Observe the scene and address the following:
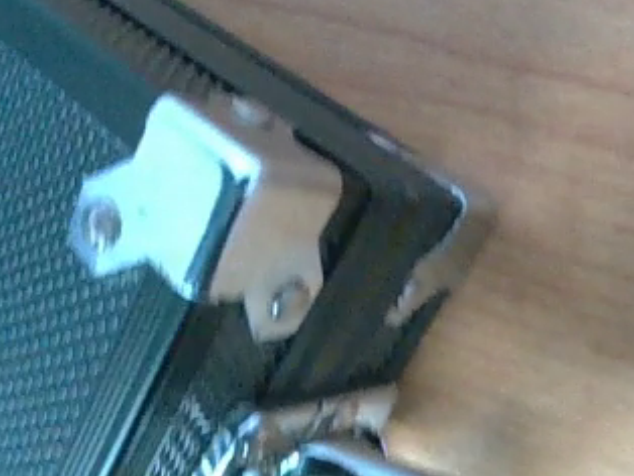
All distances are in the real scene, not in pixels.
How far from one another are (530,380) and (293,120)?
5.7 centimetres

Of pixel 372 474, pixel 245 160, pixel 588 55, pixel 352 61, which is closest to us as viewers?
pixel 245 160

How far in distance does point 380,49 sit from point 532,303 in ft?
0.18

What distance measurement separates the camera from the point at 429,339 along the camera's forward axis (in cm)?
13.6

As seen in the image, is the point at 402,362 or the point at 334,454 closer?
the point at 334,454

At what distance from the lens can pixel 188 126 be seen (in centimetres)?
8.2

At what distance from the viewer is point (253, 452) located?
98 millimetres

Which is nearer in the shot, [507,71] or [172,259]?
[172,259]

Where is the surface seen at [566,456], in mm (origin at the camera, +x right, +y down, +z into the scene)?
(38, 34, 121)

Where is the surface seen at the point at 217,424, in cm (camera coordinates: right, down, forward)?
(-1.2, 2.3, 9.6)

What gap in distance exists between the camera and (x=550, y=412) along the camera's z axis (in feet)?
0.40

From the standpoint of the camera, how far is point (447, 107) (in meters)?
0.14

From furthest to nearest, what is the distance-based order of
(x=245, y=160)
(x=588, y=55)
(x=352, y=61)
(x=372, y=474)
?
1. (x=352, y=61)
2. (x=588, y=55)
3. (x=372, y=474)
4. (x=245, y=160)

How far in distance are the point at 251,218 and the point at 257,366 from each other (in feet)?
0.07

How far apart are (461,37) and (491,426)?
2.57 inches

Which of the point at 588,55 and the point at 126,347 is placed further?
the point at 588,55

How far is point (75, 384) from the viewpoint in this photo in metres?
0.09

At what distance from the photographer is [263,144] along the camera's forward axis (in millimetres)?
84

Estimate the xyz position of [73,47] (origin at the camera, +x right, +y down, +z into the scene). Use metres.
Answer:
(-0.029, -0.023, 0.096)

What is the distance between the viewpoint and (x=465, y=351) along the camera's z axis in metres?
0.13

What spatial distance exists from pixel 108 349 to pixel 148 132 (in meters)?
0.03

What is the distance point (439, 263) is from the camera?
119 millimetres

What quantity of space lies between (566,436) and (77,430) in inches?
2.87
